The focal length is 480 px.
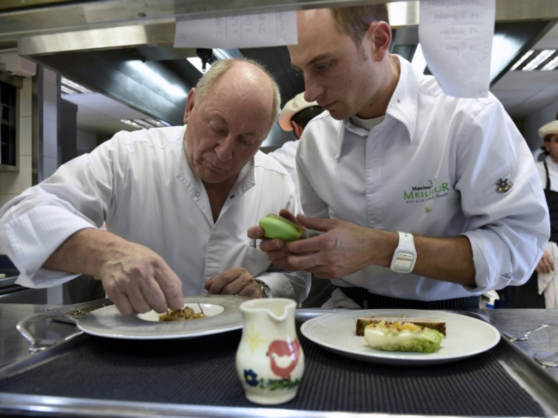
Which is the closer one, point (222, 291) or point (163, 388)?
point (163, 388)

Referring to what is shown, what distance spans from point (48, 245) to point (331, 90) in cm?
83

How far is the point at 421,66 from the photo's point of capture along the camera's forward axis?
8.95ft

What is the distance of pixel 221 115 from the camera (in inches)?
61.1

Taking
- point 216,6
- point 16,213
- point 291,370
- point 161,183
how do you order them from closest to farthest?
point 291,370, point 216,6, point 16,213, point 161,183

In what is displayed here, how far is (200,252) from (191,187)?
0.75 feet

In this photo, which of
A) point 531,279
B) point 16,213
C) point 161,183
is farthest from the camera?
point 531,279

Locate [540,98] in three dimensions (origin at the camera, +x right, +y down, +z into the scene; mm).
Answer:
(4294, -1826, 7791)

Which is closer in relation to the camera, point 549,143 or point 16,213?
point 16,213

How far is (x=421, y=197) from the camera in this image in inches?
55.1

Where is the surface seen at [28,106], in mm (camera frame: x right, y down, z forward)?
(-2093, -857, 4094)

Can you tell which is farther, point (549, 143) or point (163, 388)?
point (549, 143)

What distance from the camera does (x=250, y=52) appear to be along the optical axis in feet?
8.83

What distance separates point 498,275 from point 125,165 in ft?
4.06

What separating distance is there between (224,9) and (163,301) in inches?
23.2

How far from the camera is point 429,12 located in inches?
34.7

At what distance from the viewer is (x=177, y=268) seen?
66.7 inches

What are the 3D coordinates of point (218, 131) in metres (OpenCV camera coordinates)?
(-0.19, -0.25, 1.57)

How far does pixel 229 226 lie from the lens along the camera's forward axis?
1.71m

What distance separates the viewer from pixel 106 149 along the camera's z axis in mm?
1681

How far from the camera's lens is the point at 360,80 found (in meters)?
1.34

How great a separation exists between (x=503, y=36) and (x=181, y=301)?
125 centimetres

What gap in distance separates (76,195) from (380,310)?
97cm
